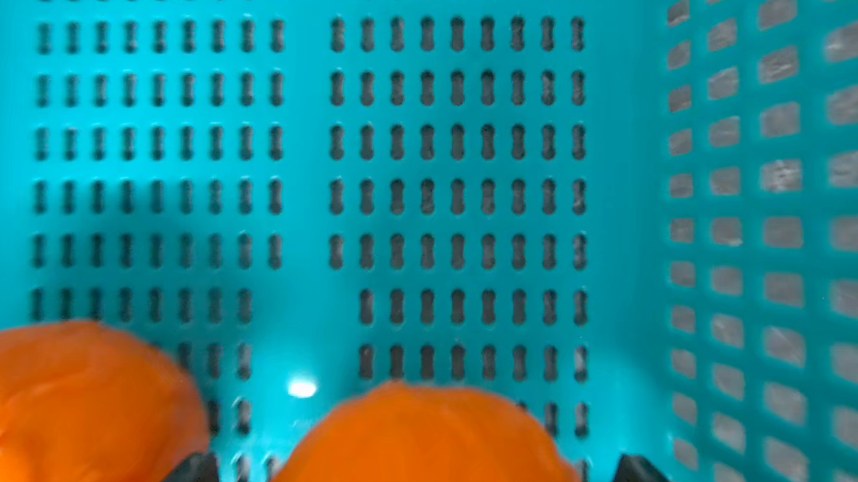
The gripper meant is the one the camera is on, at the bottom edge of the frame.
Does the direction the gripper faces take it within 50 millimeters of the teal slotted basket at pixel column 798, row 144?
nope
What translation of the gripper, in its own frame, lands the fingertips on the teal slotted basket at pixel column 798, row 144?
right: 80 millimeters, up: 52 millimeters and forward: 35 millimeters
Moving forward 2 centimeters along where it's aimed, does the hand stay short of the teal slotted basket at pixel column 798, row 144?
yep
